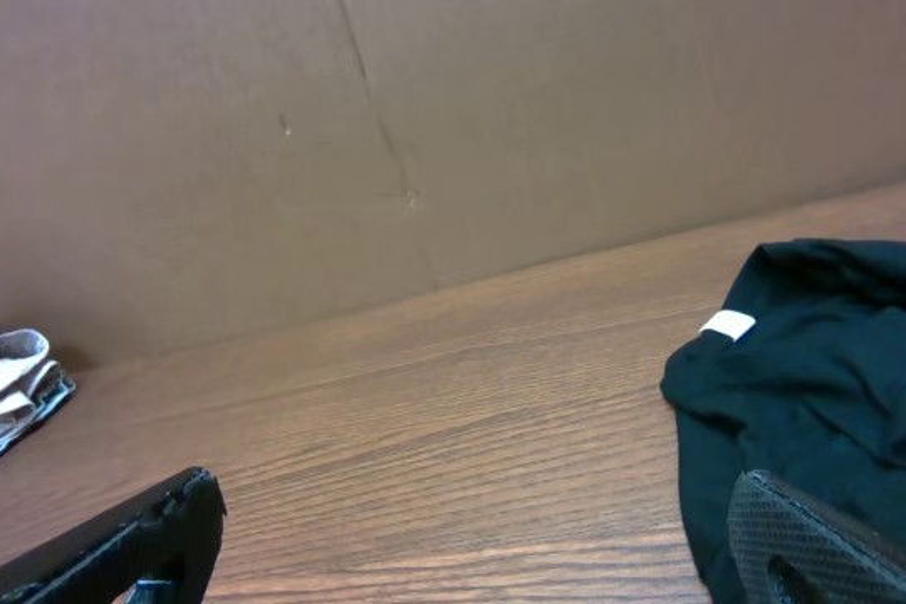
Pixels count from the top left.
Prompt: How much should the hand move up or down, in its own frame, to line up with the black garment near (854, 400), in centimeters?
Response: The TCP, moving up or down in the gripper's own frame to center on the black garment near (854, 400), needs to go 9.8 centimeters down.

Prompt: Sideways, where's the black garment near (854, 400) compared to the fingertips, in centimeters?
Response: 20.3 centimeters to the right to line up with the black garment near (854, 400).

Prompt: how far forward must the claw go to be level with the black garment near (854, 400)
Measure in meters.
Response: About 0.171 meters along the axis.

